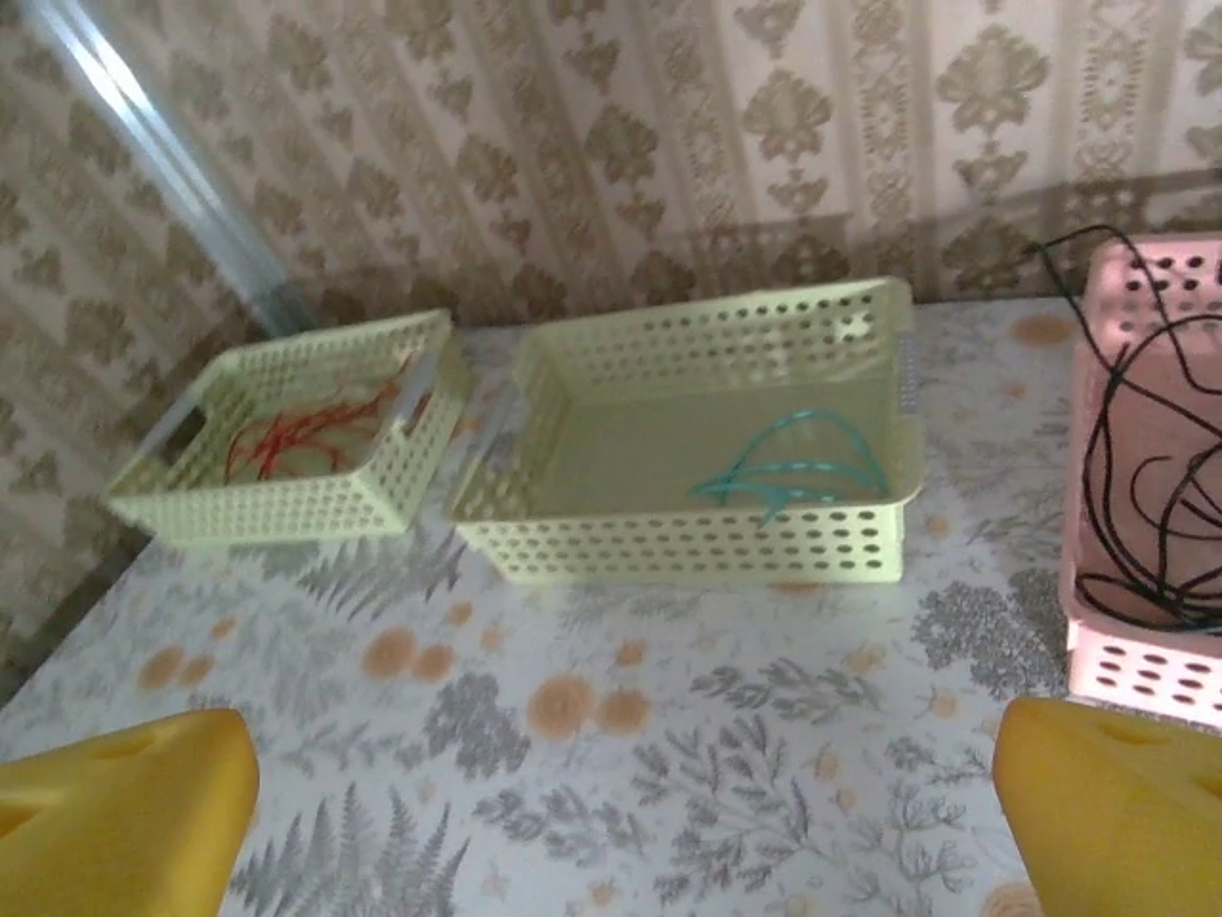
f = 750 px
In this photo, of the pale yellow basket at (x=646, y=400) and the pink basket at (x=1121, y=663), the one closer to the camera is the pink basket.
The physical width of the pale yellow basket at (x=646, y=400) comes out to 293 mm.
The distance of the pink basket at (x=1121, y=663) from the pale yellow basket at (x=646, y=400) is about 388 mm.
